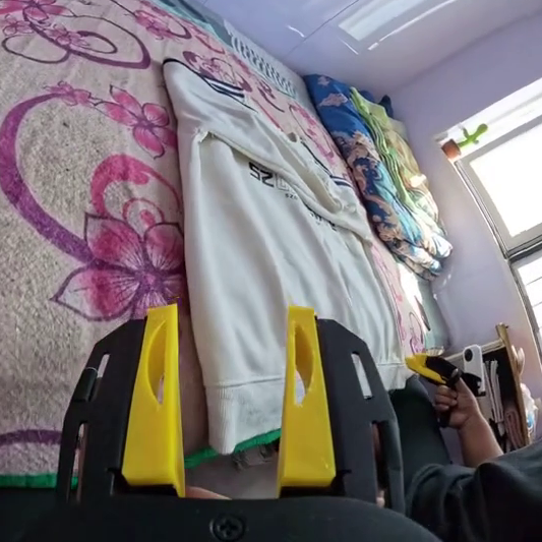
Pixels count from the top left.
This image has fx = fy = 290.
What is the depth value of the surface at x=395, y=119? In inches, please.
around 65.6in

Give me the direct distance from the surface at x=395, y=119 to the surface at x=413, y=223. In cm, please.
around 102.8cm

